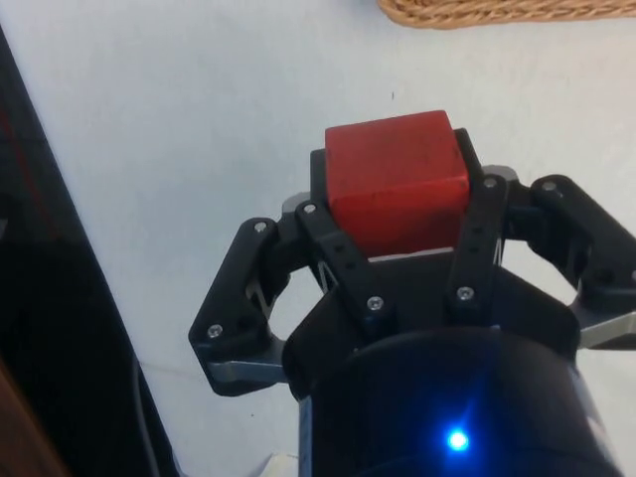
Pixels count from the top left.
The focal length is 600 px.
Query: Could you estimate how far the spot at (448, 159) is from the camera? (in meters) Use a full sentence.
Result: The spot at (448, 159) is at a depth of 0.18 m.
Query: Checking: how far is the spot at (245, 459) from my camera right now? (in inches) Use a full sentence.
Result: The z-distance from the camera to the spot at (245, 459) is 32 in.
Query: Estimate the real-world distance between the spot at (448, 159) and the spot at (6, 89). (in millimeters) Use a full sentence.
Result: The actual distance between the spot at (448, 159) and the spot at (6, 89) is close to 1429 mm.
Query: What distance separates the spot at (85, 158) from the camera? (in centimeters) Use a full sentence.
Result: Relative to the camera, the spot at (85, 158) sits at a depth of 52 cm.
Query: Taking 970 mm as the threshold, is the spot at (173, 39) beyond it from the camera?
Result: no
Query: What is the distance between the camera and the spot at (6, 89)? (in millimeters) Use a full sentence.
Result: The estimated depth of the spot at (6, 89) from the camera is 1361 mm.
